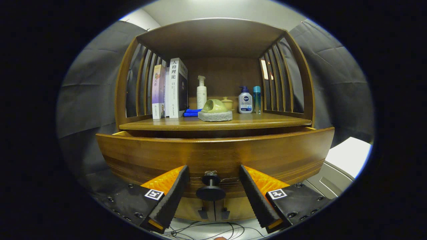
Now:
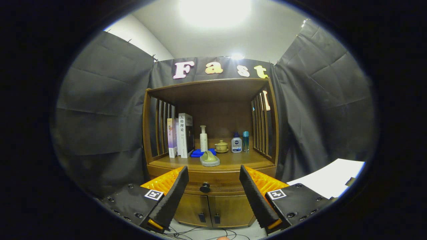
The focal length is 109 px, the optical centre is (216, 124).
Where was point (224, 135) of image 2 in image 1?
[227, 93]
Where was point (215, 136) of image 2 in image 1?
[216, 93]
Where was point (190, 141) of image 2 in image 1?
[183, 97]
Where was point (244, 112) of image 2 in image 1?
[251, 68]
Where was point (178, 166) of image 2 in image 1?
[162, 124]
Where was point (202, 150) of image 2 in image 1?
[199, 107]
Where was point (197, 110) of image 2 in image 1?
[194, 64]
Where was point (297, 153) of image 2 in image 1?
hidden
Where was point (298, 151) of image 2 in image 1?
hidden
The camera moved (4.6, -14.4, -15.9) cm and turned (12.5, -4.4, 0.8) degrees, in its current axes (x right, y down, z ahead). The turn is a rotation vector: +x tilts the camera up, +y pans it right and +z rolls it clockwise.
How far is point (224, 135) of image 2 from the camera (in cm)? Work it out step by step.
Match in image 1: (227, 93)
Lens distortion: too large to triangulate
Estimated depth ≈ 71.2 cm
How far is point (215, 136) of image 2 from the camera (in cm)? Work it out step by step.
Match in image 1: (216, 93)
Lens distortion: too large to triangulate
Estimated depth ≈ 71.6 cm
